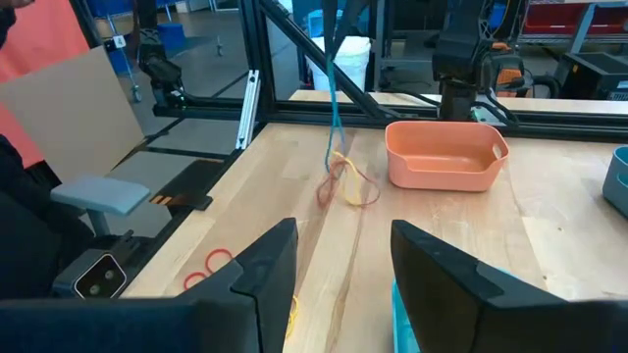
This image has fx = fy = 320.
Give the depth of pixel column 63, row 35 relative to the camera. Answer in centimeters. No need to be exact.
Approximately 200 cm.

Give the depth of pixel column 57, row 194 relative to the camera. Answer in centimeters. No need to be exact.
Approximately 77 cm.

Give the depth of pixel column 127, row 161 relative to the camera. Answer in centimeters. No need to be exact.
Approximately 227 cm.

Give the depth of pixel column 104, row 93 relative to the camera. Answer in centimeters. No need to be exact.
Approximately 220 cm.

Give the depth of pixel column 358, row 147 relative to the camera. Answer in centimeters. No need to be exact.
Approximately 55 cm.

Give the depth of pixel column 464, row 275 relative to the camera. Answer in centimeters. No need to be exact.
Approximately 7 cm.

